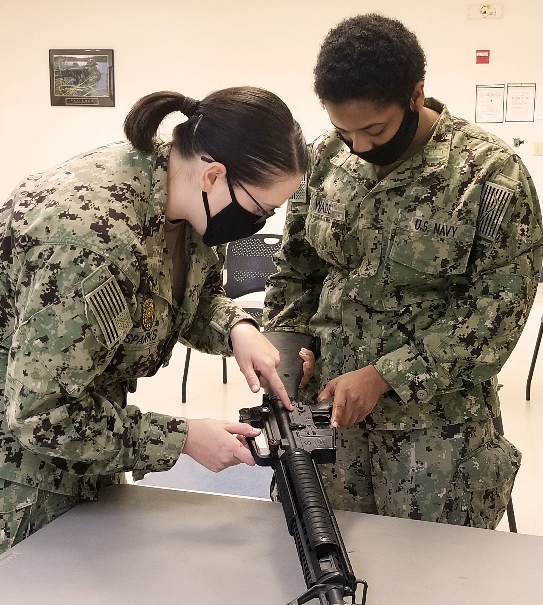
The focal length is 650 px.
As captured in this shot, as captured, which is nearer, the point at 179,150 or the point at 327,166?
the point at 179,150

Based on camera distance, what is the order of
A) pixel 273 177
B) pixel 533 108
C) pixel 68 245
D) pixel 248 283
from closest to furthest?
pixel 68 245
pixel 273 177
pixel 248 283
pixel 533 108

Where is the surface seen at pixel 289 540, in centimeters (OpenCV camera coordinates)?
(3, 40, 110)

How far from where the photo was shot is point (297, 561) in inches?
41.1

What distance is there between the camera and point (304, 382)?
1510 millimetres

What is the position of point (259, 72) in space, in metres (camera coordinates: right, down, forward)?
(-0.11, -2.19, 6.23)

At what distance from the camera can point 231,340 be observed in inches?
53.7

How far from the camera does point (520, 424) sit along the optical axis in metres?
3.44

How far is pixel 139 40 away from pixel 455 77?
10.0ft

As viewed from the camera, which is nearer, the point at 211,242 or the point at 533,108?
the point at 211,242

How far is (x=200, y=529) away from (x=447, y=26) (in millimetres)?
5652

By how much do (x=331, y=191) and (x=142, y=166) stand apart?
55 centimetres

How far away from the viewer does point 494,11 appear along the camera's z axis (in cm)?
561

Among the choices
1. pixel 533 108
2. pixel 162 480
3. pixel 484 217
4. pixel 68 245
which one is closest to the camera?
pixel 68 245

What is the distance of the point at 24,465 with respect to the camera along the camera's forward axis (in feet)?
3.56

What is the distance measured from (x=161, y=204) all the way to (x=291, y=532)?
1.85 ft

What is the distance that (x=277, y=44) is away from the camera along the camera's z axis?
6125 mm

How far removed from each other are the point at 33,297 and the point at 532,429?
9.95 feet

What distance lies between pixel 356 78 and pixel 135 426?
77cm

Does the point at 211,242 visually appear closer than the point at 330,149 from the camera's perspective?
Yes

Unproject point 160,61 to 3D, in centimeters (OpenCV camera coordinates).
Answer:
(-109, -237, 644)

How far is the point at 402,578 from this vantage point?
101 centimetres

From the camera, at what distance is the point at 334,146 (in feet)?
5.16
